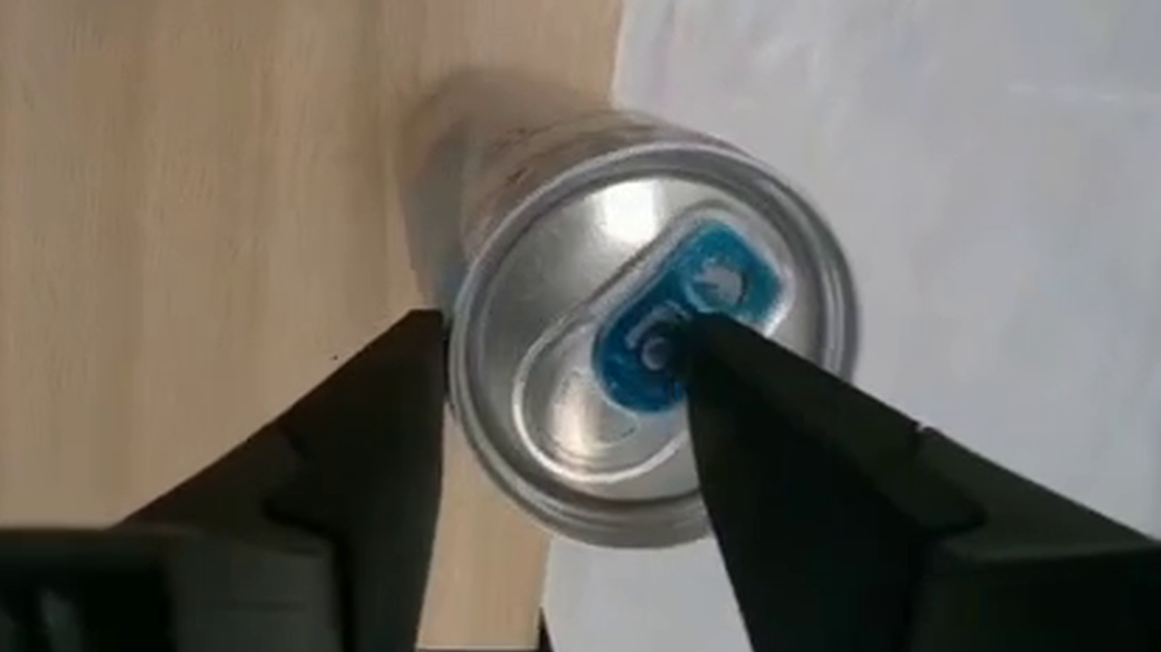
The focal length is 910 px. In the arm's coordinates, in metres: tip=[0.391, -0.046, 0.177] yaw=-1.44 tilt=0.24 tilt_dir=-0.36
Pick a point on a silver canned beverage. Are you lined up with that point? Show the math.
Silver canned beverage: at (605, 229)
Going straight down, the gripper lands at: (565, 341)
Offset right in the image ≈ 0.005 m
Offset up in the image ≈ 0.014 m
Image right, in the arm's axes = (cos(yaw), sin(yaw)) = (cos(-1.44), sin(-1.44)) = (0.130, -0.991)
Image up, in the arm's axes = (-sin(yaw), cos(yaw)) = (0.991, 0.130)
Move = offset right × image right + offset up × image up = 0.005 × (0.130, -0.991) + 0.014 × (0.991, 0.130) = (0.015, -0.003) m
Goal = tip + move = (0.391, -0.046) + (0.015, -0.003) = (0.406, -0.049) m
Distance to move = √(0.015² + (-0.003)²) = 0.015 m
Lined up (within 0.02 m)? 0.015 < 0.02, so yes
